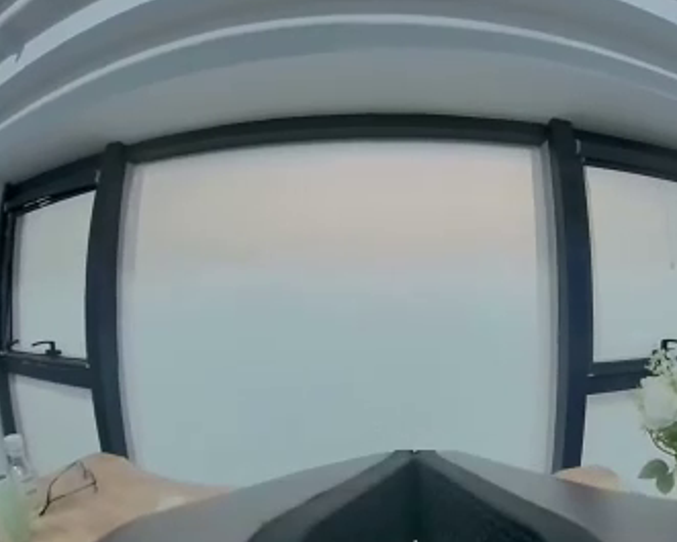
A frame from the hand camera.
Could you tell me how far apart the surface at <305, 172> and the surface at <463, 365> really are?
About 32.1 inches.
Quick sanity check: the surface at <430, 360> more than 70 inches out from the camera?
No.
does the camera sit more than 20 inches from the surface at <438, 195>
Yes.
